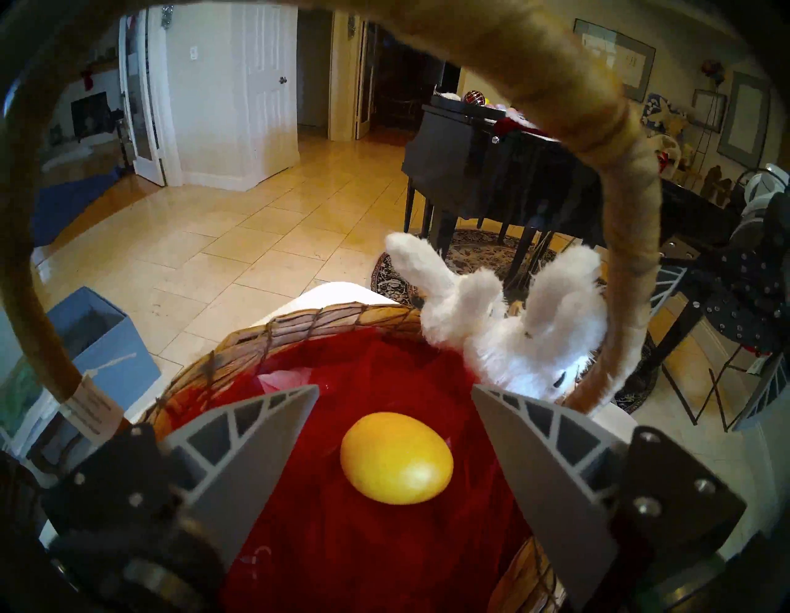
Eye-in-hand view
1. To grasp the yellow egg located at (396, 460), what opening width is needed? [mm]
52 mm
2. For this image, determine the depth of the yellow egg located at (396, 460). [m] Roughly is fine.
0.12 m
